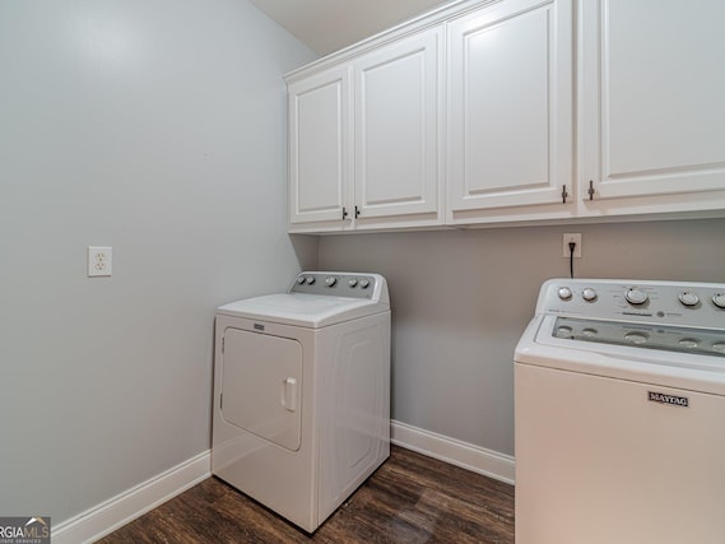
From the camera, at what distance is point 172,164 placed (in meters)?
1.60

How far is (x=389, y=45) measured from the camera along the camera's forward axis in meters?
1.66

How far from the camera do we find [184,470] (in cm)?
165

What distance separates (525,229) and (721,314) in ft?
2.56

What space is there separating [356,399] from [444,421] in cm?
63

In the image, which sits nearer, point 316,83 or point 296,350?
point 296,350

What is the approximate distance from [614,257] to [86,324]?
2284 millimetres

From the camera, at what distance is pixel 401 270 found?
204cm

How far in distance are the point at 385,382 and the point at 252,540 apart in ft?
2.97

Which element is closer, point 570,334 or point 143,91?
point 570,334

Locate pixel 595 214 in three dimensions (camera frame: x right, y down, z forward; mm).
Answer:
(894, -219, 1186)

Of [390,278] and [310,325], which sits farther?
[390,278]

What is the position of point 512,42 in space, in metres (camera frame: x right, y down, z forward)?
(0.63, -0.96, 1.32)

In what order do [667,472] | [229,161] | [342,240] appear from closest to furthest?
[667,472] → [229,161] → [342,240]

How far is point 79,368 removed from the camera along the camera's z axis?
134 centimetres

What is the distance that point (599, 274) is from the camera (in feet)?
4.72

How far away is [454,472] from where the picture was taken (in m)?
1.75

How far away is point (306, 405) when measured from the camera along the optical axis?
4.52ft

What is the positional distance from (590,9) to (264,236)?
1.85 metres

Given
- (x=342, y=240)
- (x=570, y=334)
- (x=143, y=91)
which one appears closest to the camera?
(x=570, y=334)

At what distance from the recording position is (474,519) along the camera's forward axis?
141 centimetres

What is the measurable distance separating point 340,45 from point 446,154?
4.52ft

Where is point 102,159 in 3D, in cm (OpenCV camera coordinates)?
(-107, -46, 139)
